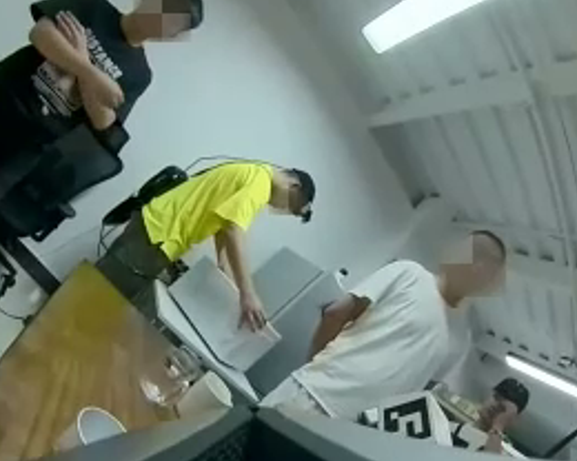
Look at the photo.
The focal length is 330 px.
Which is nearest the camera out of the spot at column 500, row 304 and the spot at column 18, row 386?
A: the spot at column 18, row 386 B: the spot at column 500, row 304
A: the spot at column 18, row 386
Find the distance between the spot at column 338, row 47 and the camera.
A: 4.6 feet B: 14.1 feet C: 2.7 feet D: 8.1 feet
D: 8.1 feet
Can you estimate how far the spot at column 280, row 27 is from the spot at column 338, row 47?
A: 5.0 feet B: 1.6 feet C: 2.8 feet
B: 1.6 feet
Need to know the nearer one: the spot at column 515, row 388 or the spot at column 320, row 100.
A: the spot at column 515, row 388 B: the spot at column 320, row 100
A: the spot at column 515, row 388
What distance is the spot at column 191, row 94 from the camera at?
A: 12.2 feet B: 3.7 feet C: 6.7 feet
C: 6.7 feet
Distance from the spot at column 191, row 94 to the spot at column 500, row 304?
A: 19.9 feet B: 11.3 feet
B: 11.3 feet
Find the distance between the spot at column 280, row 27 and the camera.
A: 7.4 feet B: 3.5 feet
A: 7.4 feet
